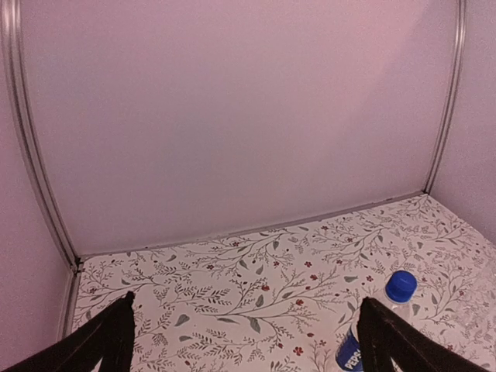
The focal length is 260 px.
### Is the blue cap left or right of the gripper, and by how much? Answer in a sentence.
I need to move sideways to line up with the blue cap, and the move is 15.2 centimeters right.

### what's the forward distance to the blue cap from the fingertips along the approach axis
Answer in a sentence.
Looking down the gripper's axis, the fingertips are behind the blue cap by 8.9 centimeters.

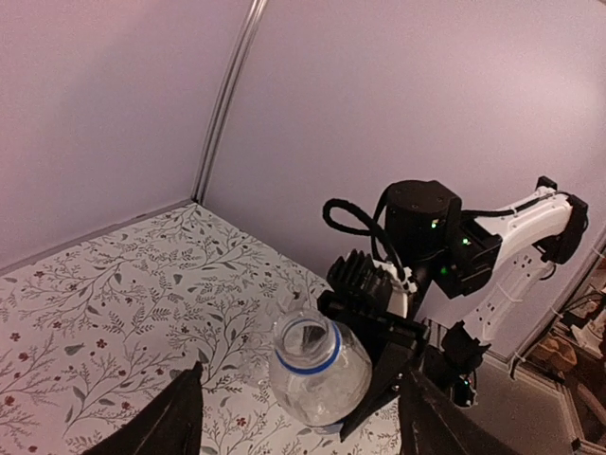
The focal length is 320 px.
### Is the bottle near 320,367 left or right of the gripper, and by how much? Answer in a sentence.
I need to move sideways to line up with the bottle near 320,367, and the move is 0.9 centimeters right.

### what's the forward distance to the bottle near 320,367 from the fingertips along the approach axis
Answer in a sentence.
Looking down the gripper's axis, the fingertips are behind the bottle near 320,367 by 3.3 centimeters.

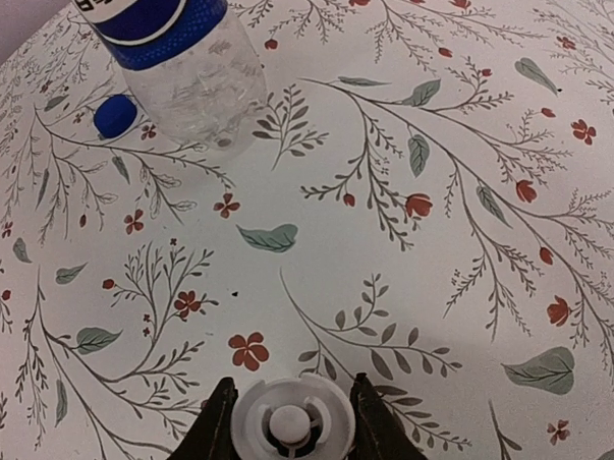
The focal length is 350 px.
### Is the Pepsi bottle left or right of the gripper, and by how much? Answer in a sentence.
I need to move sideways to line up with the Pepsi bottle, and the move is 4.2 centimeters left.

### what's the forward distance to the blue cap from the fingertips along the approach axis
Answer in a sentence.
Looking down the gripper's axis, the fingertips are behind the blue cap by 15.0 centimeters.

